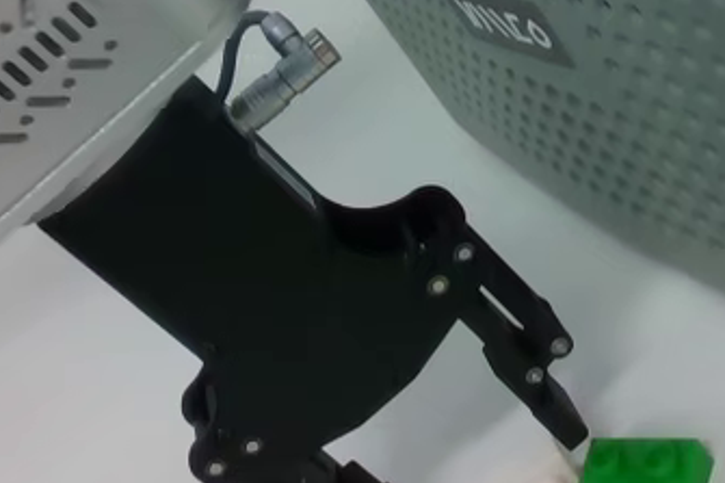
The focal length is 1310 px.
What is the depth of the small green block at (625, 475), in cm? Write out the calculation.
Real size ≈ 3.3 cm
Edge pixels: (581, 474), (708, 477)
Size in pixels = sqrt((708 - 581)^2 + (477 - 474)^2) = 127 px
Distance from the camera = focal length * real size / size in pixels = 1310 * 3.3 / 127 = 34.0 cm
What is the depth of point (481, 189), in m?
0.474
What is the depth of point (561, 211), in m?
0.440
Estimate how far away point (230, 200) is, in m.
0.265
